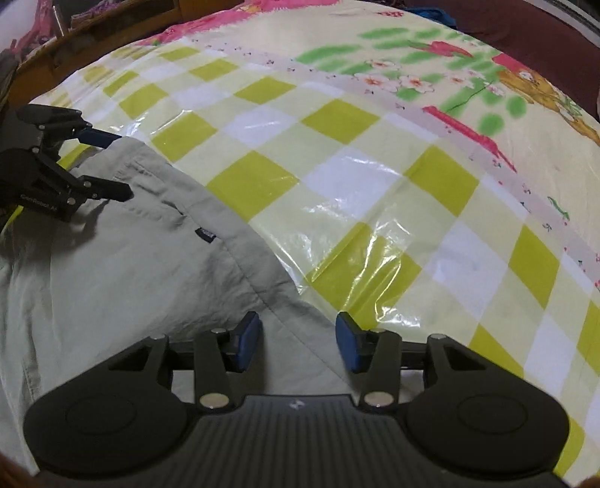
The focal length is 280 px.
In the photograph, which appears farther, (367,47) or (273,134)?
(367,47)

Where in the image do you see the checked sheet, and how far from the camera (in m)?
(375, 169), 0.193 m

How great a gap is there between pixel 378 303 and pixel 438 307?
0.037 meters

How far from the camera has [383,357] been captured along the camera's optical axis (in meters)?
0.077

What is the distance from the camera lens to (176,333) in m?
0.122

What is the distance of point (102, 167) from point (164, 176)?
3.37 inches

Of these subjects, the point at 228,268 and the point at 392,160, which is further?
the point at 392,160

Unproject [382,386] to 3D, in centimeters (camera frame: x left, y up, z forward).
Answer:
(-2.2, -3.3, 6.1)

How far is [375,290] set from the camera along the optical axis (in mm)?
148

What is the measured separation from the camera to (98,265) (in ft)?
0.470

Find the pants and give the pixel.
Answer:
(112, 281)

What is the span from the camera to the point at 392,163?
0.196 m

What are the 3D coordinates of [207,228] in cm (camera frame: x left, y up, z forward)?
(5.0, 1.4, 15.7)

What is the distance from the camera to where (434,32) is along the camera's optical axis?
0.460 metres

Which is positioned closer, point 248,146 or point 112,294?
point 112,294

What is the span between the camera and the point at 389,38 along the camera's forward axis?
393 mm

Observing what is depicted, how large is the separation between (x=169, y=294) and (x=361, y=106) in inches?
9.13

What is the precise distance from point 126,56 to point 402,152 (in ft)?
2.252

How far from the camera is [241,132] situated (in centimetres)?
22.7
